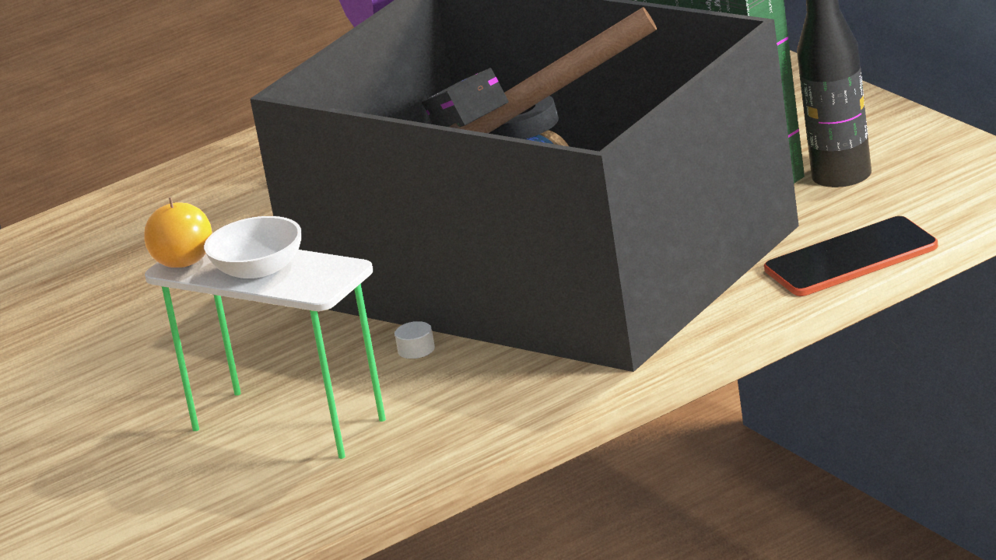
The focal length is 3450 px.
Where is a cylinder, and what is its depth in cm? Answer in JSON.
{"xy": [415, 340], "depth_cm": 321.3}
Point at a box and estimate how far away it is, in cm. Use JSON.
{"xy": [466, 100], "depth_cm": 325.3}
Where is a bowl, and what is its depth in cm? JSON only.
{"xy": [254, 246], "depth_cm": 309.5}
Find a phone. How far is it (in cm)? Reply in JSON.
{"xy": [850, 256], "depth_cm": 325.8}
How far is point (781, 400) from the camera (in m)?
4.209
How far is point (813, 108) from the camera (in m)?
3.377
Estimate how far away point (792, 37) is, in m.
3.887
